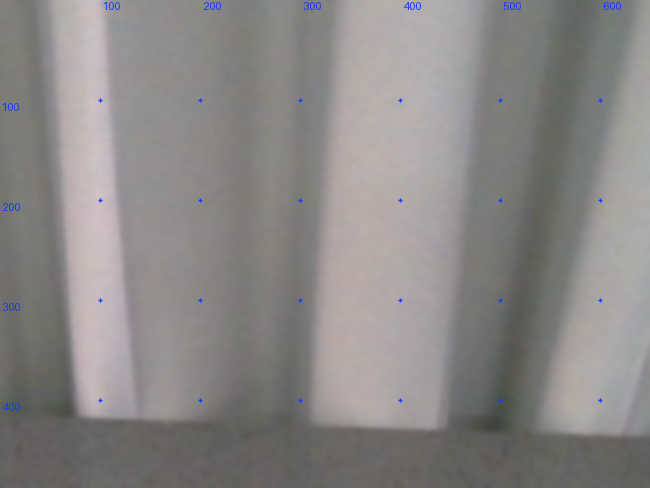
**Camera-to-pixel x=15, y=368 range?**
The camera sees pixel x=15, y=368 at a depth of 66.3 cm.

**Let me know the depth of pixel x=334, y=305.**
The depth of pixel x=334, y=305 is 62.8 cm.

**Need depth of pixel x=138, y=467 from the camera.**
The scene depth at pixel x=138, y=467 is 59.1 cm.

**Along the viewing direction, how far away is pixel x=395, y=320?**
In this image, the depth of pixel x=395, y=320 is roughly 62.8 cm.

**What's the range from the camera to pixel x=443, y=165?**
Pixel x=443, y=165 appears at a camera distance of 58.1 cm.

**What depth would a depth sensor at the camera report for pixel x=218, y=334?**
Pixel x=218, y=334 is at a depth of 64.1 cm.

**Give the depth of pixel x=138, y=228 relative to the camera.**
The camera is separated from pixel x=138, y=228 by 57.8 cm.

